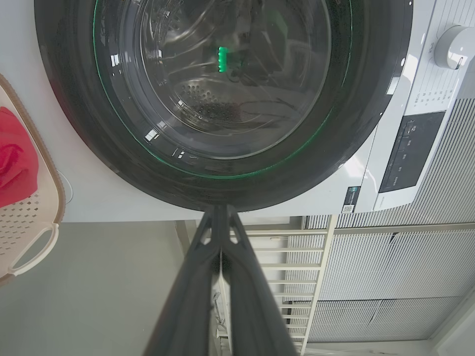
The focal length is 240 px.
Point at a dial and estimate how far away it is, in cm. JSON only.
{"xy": [455, 45], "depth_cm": 32.8}
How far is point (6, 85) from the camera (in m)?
0.35
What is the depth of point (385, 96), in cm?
33.2
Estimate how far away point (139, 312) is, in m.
1.08
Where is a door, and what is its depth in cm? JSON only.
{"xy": [369, 97], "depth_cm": 33.7}
